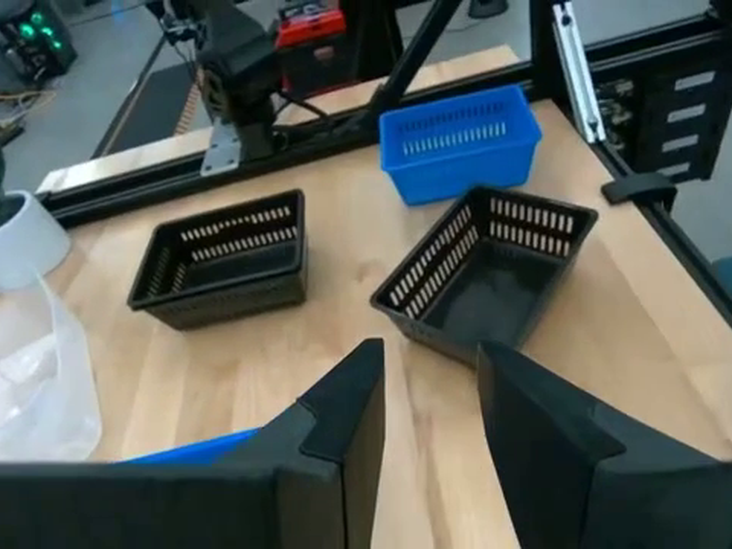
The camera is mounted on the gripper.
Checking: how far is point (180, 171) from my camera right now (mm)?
Looks like 690mm.

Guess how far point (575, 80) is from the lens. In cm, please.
It's roughly 52.0cm from the lens.

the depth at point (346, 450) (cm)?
Point (346, 450) sits about 6.1cm away.

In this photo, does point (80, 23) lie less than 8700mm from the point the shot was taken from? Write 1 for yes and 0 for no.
1

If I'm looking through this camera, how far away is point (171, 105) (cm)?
It's about 321.8cm away.

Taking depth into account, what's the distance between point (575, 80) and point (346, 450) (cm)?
56.2cm or so.

